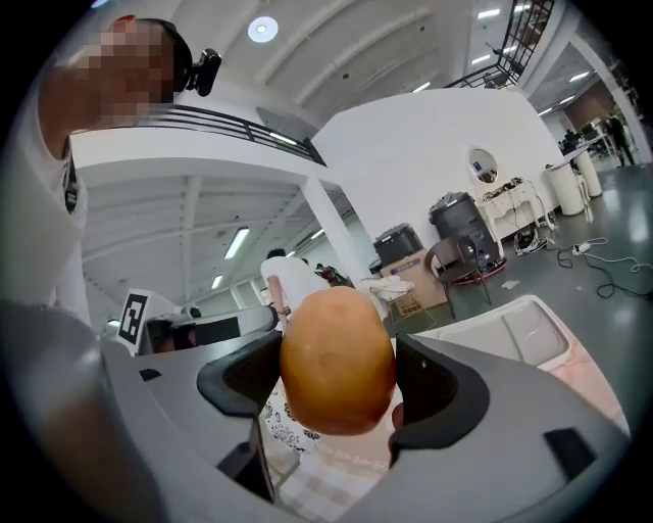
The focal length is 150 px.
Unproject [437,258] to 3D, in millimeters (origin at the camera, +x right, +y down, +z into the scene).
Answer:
(1158, -9, 1486)

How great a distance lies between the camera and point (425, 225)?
6.937 feet

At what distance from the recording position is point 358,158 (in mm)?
2388

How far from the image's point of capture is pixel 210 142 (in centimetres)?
96.6

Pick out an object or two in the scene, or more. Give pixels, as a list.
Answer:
- brown food (337, 357)

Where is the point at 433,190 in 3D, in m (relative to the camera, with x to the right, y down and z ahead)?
(1.523, -1.033, 1.936)

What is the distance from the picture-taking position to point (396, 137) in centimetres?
197.2

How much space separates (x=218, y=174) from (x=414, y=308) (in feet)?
8.096

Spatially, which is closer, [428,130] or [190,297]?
[428,130]

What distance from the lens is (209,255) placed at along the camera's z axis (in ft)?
9.182

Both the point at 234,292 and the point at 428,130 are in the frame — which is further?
the point at 234,292

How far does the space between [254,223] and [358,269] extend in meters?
2.196

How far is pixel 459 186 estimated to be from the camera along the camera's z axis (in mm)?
1715

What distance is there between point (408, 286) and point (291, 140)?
318.5cm

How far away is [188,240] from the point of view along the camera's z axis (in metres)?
1.734

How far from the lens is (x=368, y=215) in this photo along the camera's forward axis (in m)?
2.564

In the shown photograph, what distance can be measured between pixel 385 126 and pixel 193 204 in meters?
2.971
